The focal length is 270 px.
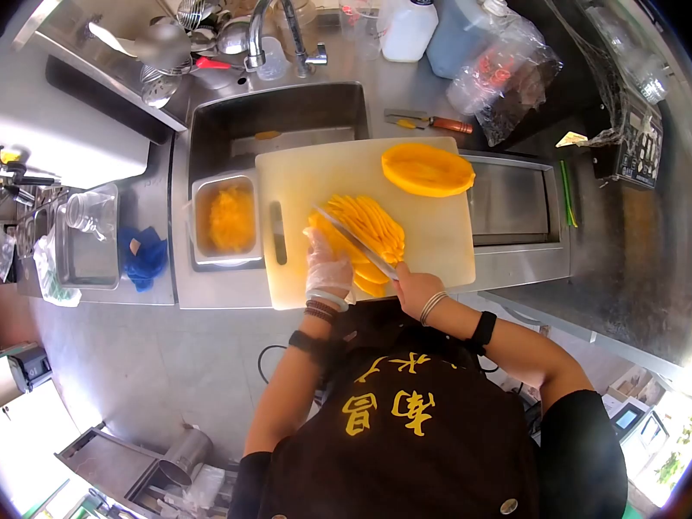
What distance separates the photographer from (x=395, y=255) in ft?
1.56

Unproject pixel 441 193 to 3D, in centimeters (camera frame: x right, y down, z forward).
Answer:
(16.3, -11.1, 42.1)

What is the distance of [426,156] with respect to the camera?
409 mm

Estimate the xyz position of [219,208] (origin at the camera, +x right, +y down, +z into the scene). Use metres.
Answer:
(-0.268, -0.108, 0.511)

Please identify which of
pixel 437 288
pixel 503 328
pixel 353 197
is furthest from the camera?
pixel 353 197

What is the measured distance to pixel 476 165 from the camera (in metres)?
0.82

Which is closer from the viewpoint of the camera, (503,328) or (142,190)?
(503,328)

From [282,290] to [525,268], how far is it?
2.701 feet

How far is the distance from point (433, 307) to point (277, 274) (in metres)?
0.28

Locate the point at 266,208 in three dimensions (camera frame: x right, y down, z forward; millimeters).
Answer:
(-146, -93, 464)

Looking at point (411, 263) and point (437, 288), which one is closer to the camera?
point (437, 288)

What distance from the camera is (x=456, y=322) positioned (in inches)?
13.54

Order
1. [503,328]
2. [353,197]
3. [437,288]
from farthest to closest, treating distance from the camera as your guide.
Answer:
[353,197], [437,288], [503,328]

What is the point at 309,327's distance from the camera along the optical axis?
367 millimetres

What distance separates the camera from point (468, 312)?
34.5 centimetres

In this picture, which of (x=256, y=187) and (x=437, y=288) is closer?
(x=437, y=288)

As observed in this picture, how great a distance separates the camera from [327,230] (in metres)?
0.47

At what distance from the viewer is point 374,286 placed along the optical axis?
0.48m

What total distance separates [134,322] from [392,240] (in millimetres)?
1565

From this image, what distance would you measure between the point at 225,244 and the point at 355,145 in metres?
0.34

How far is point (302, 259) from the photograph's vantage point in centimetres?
47.7

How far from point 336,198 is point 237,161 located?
448 millimetres

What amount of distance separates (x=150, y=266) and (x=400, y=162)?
22.58 inches
